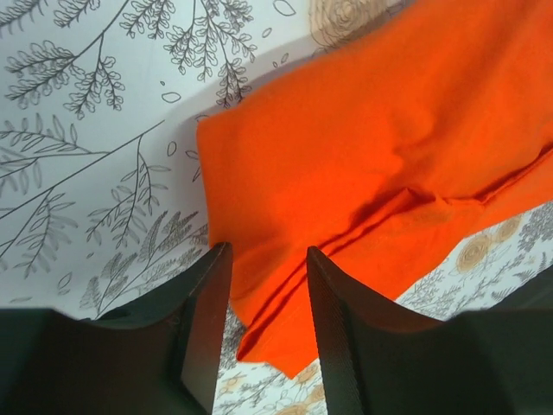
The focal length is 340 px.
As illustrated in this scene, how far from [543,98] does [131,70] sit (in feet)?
0.718

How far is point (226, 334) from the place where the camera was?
0.678 feet

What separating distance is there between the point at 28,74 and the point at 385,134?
5.81 inches

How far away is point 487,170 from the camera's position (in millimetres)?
201

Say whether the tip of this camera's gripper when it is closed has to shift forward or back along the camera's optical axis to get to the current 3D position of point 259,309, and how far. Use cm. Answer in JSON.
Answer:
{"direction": "forward", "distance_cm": 4.2}

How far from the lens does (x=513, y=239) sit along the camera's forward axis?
31.0cm

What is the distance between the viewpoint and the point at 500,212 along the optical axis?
0.251 meters

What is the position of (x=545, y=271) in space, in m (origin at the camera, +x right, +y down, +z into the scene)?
(0.316, 0.070, 0.383)

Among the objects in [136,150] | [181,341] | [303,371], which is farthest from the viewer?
[303,371]

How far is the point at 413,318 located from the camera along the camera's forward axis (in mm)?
70

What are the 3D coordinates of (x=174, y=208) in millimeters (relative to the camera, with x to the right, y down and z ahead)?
(-43, -1, 153)

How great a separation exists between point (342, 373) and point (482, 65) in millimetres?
172

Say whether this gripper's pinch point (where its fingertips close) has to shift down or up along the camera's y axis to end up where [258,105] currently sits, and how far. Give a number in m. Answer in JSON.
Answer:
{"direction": "up", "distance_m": 0.060}

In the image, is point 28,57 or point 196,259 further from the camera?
point 196,259

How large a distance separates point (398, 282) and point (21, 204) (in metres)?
0.212

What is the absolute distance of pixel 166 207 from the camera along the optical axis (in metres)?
0.151

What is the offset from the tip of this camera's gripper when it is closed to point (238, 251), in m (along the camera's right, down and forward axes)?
(-0.013, 0.001, 0.013)

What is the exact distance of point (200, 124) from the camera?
0.136 meters

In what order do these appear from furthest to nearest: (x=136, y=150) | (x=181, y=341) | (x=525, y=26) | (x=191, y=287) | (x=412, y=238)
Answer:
(x=412, y=238) → (x=525, y=26) → (x=136, y=150) → (x=191, y=287) → (x=181, y=341)

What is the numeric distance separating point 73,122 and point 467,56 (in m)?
0.181

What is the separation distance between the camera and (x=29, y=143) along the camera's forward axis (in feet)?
0.387

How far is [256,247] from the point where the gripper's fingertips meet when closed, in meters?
0.014

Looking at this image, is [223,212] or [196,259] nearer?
[223,212]

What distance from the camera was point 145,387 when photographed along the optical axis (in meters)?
0.057

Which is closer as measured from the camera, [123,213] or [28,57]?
[28,57]

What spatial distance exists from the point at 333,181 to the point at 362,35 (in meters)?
0.067

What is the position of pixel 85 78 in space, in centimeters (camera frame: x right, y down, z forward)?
(-6.3, -4.6, 11.6)
